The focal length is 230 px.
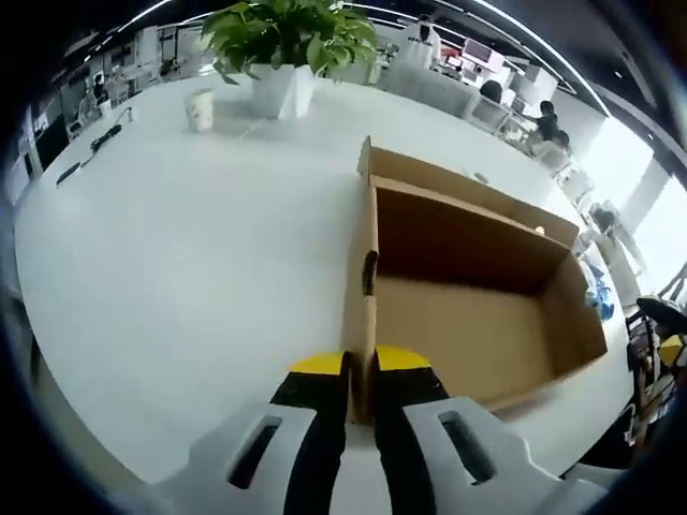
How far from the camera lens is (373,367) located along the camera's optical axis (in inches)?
3.63

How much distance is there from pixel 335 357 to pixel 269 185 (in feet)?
0.803

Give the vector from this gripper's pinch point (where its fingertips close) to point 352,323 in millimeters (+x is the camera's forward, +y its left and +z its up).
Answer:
(17, -2, 3)

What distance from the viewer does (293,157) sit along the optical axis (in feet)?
1.066

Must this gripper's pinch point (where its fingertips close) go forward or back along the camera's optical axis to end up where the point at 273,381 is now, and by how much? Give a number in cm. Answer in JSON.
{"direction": "forward", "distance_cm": 2.0}

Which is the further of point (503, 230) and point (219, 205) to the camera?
point (219, 205)

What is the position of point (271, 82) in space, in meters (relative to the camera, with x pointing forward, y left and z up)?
(0.333, 0.161, 0.329)

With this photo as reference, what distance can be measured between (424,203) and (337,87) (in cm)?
77.0

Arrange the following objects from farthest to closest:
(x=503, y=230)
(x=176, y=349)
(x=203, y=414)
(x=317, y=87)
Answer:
(x=317, y=87)
(x=503, y=230)
(x=176, y=349)
(x=203, y=414)

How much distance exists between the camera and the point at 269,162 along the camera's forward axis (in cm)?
30.6

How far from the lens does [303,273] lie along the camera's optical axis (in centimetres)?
21.0

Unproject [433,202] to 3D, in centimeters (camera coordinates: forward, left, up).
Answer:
(16.8, -6.3, 3.8)

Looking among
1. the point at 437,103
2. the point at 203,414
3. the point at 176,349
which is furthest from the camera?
the point at 437,103

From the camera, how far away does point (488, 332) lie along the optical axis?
0.196m

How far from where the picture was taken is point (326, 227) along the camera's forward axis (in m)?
0.250

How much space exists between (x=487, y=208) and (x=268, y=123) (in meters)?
0.444

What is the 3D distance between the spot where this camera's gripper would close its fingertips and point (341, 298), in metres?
0.078

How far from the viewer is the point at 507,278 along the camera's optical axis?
0.230 meters

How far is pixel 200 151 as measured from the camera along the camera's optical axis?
29.9 centimetres

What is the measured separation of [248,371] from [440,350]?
162mm

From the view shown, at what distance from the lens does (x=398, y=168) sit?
0.295 meters

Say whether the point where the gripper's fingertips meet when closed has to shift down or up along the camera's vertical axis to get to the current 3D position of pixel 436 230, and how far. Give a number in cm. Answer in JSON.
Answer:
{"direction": "up", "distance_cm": 6.8}

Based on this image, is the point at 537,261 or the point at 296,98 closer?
the point at 537,261

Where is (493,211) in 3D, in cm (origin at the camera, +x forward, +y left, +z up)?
(33.1, -23.9, 6.5)

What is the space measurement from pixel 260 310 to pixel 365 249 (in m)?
0.107

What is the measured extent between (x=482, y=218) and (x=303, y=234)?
178 millimetres
